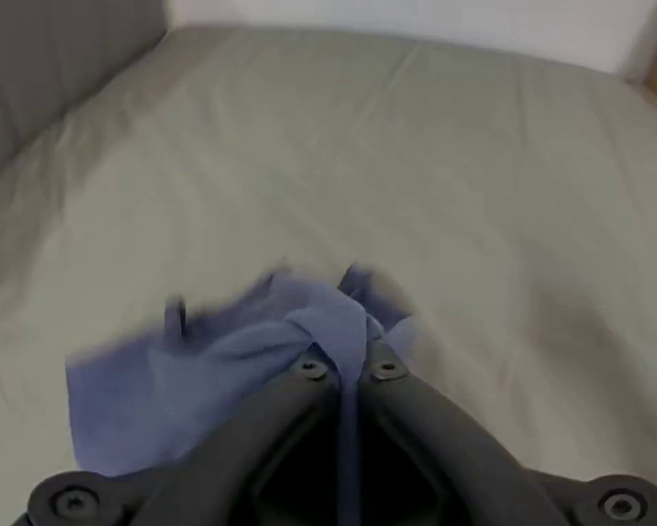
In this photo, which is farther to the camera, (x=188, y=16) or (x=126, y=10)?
(x=188, y=16)

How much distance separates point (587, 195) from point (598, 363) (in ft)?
0.949

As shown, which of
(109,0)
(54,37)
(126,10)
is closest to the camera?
(54,37)

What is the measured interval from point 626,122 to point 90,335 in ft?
3.381

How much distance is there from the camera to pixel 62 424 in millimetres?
302

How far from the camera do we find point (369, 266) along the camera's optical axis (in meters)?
0.431

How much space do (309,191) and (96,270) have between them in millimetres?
285

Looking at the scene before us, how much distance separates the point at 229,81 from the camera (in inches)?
27.59

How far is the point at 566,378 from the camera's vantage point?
0.341 m

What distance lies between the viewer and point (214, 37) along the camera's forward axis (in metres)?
0.868

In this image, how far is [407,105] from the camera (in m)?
0.651

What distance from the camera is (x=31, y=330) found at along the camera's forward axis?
0.357 metres

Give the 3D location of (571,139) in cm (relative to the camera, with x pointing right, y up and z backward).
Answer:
(45.3, 21.1, -60.6)

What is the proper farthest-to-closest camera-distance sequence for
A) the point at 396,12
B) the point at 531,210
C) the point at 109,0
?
the point at 396,12 > the point at 109,0 > the point at 531,210

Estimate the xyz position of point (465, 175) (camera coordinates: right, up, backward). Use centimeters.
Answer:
(19.7, 12.1, -52.9)

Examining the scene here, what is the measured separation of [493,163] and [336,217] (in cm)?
27.2

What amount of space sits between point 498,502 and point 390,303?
350 millimetres

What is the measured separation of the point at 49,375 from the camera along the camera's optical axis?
32.9 cm

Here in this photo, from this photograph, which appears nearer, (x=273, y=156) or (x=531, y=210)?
(x=531, y=210)

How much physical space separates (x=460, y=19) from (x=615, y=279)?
0.815 meters

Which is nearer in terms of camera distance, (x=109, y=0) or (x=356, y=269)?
(x=356, y=269)

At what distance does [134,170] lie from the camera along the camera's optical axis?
524 millimetres

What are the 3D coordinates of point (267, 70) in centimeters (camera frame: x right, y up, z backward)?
(-13.3, 39.3, -73.3)
